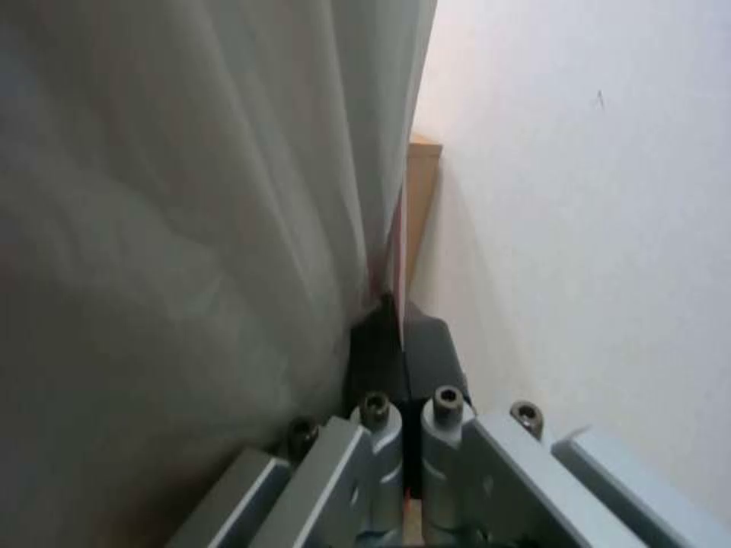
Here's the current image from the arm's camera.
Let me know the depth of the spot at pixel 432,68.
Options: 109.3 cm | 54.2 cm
54.2 cm
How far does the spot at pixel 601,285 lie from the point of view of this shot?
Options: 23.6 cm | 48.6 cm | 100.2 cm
48.6 cm
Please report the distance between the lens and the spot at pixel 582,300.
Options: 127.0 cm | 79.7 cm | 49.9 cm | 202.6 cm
49.9 cm
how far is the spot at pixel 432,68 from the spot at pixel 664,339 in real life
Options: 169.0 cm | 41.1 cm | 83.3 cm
41.1 cm
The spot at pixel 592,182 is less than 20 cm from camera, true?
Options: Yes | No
No
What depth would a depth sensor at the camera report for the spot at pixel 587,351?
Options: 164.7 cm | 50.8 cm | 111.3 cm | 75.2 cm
50.8 cm
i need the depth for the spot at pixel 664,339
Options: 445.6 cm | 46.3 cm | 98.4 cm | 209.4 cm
46.3 cm
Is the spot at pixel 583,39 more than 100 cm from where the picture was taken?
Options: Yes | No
No
